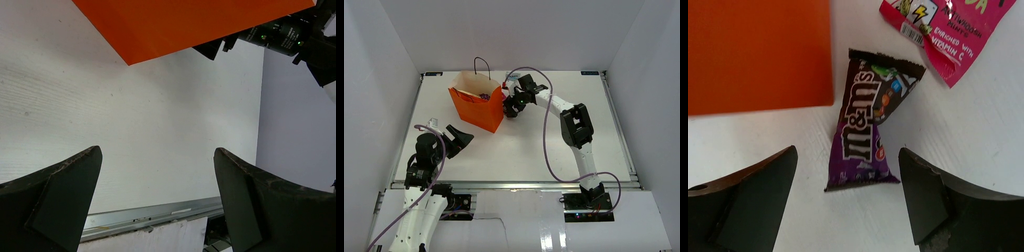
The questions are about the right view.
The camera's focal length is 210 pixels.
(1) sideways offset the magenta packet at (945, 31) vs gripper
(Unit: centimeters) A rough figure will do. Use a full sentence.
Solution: The left/right displacement of the magenta packet at (945, 31) relative to the tool tip is 7 cm right.
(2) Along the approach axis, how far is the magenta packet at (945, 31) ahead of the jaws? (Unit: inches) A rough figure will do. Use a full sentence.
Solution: To be level with the magenta packet at (945, 31), the gripper must still advance 3 in.
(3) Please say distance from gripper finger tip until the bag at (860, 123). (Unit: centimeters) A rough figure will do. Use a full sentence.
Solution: From the fingertips, the distance to the bag at (860, 123) comes to 2 cm.
